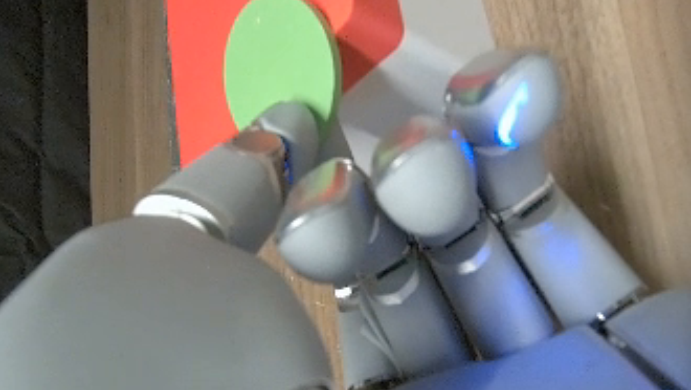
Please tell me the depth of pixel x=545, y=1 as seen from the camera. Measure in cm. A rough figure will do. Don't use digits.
Seventeen centimetres.
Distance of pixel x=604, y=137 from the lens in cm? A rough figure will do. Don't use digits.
Fifteen centimetres.
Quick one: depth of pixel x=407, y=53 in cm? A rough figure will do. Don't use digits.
Fifteen centimetres.
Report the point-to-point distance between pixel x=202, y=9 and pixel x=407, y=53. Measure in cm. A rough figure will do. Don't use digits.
Ten centimetres.
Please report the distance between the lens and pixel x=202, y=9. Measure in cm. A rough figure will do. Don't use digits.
Twenty-one centimetres.
